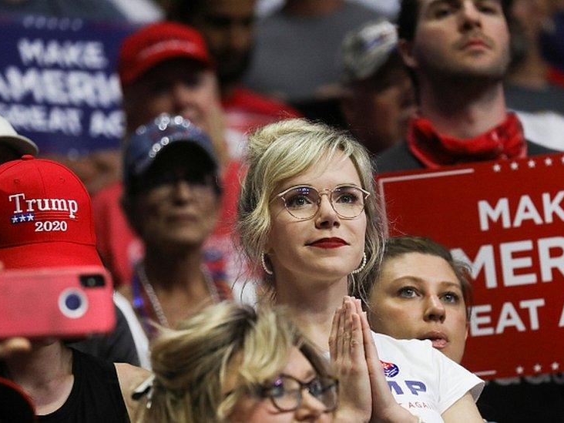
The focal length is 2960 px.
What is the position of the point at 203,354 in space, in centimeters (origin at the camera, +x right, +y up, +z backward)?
(-18, -33, -680)

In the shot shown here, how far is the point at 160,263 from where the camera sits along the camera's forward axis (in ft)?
39.4

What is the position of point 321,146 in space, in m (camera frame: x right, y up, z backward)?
(0.11, 0.18, -8.23)

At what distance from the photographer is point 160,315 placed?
11630mm

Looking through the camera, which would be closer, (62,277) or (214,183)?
(62,277)

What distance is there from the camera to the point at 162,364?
22.6 feet

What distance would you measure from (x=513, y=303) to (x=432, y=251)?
560mm

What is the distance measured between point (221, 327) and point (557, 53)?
1115cm

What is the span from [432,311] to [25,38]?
590 centimetres

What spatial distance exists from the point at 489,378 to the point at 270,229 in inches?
58.1

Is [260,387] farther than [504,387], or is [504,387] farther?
[504,387]

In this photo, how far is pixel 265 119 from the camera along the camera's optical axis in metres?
15.1

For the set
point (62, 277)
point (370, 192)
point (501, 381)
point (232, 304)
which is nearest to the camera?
point (62, 277)

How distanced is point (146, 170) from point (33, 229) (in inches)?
163

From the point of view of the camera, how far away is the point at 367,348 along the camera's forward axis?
7291mm

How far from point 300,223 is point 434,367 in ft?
1.85

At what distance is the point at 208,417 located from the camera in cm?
667

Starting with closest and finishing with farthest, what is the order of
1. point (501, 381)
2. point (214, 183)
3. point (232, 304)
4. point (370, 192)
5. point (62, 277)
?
1. point (62, 277)
2. point (232, 304)
3. point (370, 192)
4. point (501, 381)
5. point (214, 183)

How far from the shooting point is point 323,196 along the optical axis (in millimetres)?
8070

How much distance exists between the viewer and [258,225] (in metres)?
8.16

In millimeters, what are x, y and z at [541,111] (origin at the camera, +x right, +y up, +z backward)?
(1290, 498, -14715)

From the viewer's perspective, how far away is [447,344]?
28.9 ft

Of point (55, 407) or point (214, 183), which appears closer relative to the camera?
point (55, 407)
